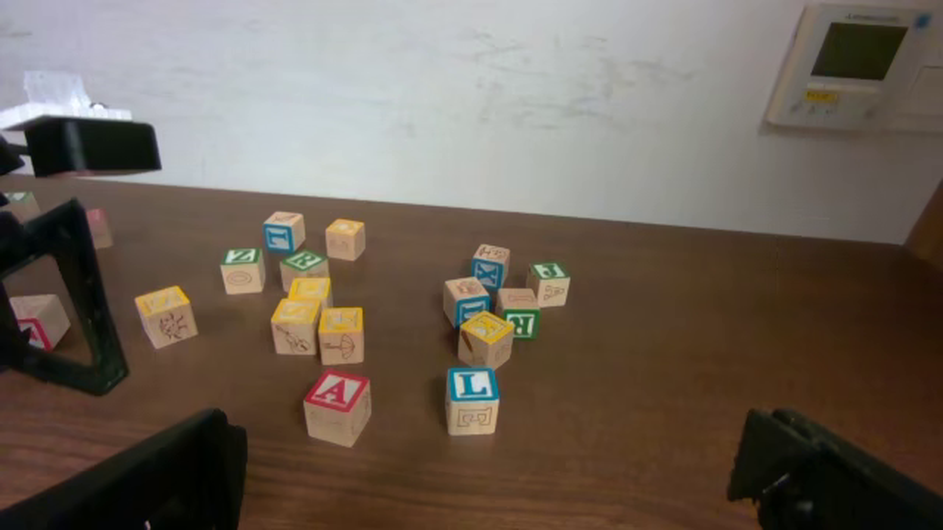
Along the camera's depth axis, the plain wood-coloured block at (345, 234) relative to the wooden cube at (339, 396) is farther.
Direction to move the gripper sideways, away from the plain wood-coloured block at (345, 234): right.
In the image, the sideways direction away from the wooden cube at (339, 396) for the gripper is right.
